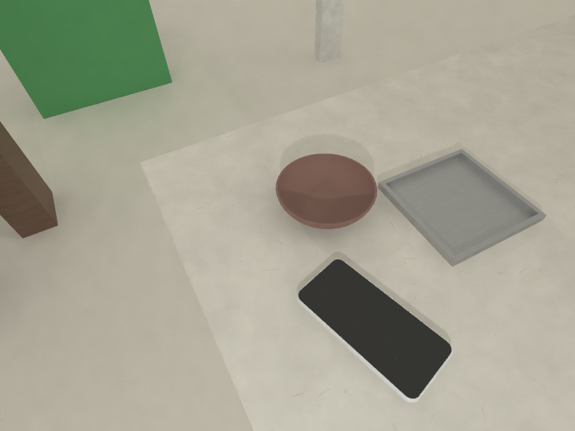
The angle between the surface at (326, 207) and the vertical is 90 degrees.
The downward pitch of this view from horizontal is 50 degrees.
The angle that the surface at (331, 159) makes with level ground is 67 degrees.
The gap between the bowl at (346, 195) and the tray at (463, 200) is 2.4 centimetres.
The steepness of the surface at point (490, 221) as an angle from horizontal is 0 degrees.
